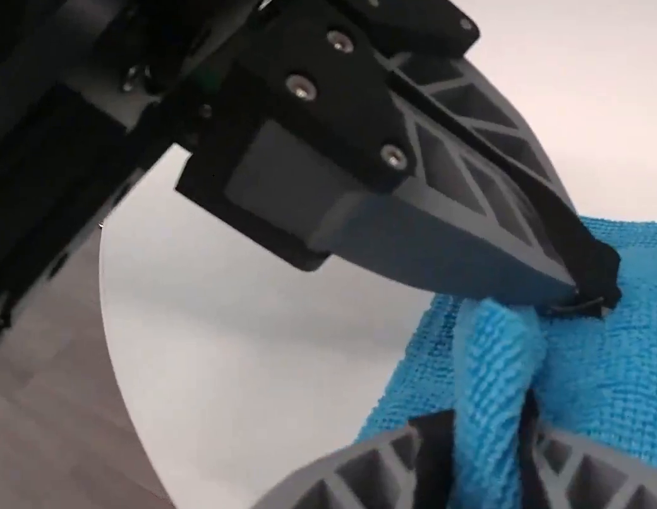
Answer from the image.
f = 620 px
How far into the scene is the spot at <491, 136>, counting from the camera? Round it.
13 cm.
Of the two, the spot at <150, 348> and the spot at <403, 170>, which one is farther back?
The spot at <150, 348>.
Which of the spot at <293, 39> and the spot at <12, 168> is at the front, depth-wise?
The spot at <12, 168>.
What's the depth to the spot at <367, 338>? Round it.
18 cm.
Check whether the distance from the camera to the spot at <370, 225> exceeds 8 cm. (Y/N)
Y.
